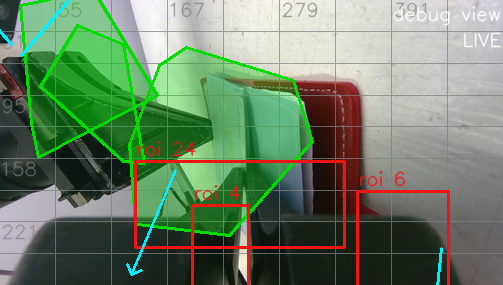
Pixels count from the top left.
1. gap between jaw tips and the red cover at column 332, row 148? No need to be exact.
3 inches
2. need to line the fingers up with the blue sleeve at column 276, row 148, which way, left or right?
right
